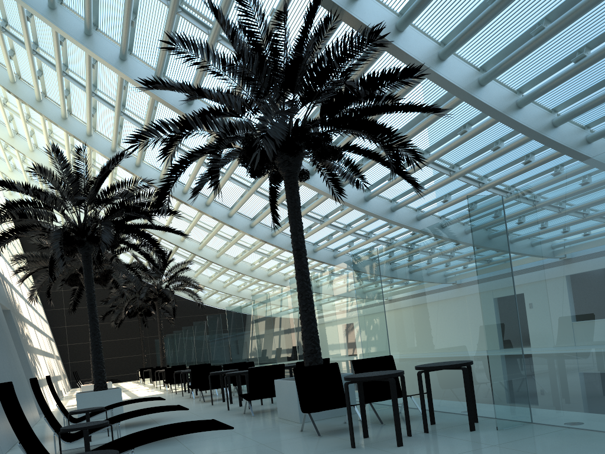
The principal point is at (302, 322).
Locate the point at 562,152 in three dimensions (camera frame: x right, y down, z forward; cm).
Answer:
(541, -355, 1073)

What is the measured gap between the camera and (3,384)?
4.69 meters

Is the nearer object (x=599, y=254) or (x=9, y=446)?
(x=599, y=254)

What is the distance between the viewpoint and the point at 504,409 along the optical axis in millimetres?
5738

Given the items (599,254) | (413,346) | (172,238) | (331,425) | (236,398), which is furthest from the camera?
(172,238)

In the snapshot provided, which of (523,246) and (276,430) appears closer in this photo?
(523,246)

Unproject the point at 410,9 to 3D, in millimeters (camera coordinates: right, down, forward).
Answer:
(1827, -5286, 8683)

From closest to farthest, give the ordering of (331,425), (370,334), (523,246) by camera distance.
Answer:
(523,246) < (331,425) < (370,334)

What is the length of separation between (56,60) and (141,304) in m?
22.2

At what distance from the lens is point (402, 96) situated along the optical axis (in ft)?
35.2

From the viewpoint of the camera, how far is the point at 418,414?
292 inches

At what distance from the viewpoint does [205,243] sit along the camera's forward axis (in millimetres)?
24718

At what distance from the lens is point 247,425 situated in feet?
27.2

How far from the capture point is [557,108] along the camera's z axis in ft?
34.3

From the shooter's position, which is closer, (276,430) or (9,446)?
(276,430)

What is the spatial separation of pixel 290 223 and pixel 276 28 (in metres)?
2.87

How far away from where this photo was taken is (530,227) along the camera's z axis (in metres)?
5.66

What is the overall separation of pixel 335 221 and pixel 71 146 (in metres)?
11.6

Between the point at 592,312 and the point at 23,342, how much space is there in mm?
15800

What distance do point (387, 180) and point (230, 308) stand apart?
616 cm

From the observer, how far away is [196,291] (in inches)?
1422

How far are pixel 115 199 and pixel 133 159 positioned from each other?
8.06m

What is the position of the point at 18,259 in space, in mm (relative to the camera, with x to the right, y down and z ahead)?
(-9215, -2066, 16720)
